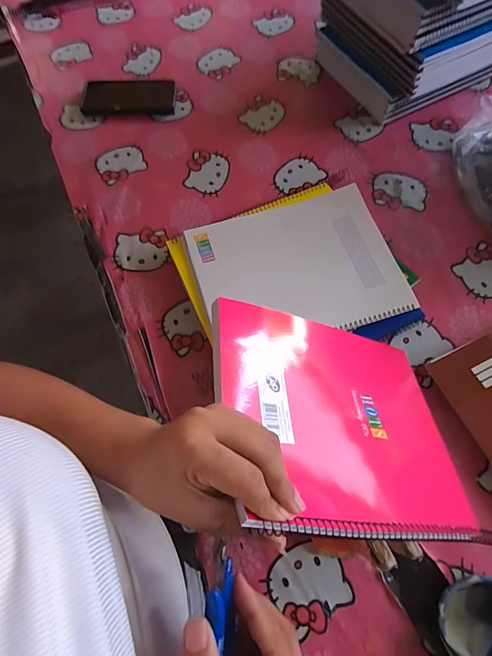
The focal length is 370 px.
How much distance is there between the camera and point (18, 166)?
1.622m

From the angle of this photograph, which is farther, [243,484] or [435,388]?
[435,388]

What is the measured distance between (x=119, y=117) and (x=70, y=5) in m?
0.364

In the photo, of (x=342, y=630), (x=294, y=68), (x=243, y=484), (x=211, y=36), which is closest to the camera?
(x=243, y=484)

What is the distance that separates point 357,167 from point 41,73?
0.642 meters

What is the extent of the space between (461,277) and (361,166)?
0.231 meters

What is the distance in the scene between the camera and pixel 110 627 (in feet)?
0.574

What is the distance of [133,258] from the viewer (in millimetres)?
528

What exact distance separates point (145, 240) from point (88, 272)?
1.095 metres

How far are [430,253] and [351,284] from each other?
14.8 centimetres

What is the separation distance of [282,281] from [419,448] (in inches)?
9.56

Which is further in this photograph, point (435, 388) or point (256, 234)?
point (256, 234)

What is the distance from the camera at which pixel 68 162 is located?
0.620 meters

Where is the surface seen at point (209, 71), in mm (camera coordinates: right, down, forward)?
(-69, -485, 697)

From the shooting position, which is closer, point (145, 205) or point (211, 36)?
point (145, 205)

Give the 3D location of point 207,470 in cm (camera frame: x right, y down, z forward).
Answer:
(-2.2, 8.0, 20.8)

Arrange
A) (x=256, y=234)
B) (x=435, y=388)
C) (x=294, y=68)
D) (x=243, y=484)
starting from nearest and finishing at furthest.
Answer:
1. (x=243, y=484)
2. (x=435, y=388)
3. (x=256, y=234)
4. (x=294, y=68)

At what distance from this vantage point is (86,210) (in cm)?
56.3

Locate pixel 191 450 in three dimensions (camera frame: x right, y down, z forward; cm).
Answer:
(-3.1, 7.0, 21.0)

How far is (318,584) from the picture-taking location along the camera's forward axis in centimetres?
37.4

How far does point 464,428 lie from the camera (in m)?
0.430

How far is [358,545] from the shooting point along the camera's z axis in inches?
14.37

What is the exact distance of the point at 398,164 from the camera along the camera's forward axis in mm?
588
